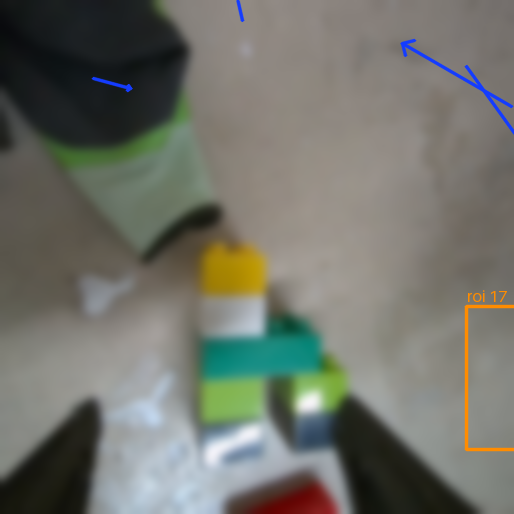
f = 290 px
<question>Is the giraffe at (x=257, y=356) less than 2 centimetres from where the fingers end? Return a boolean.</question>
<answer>False</answer>
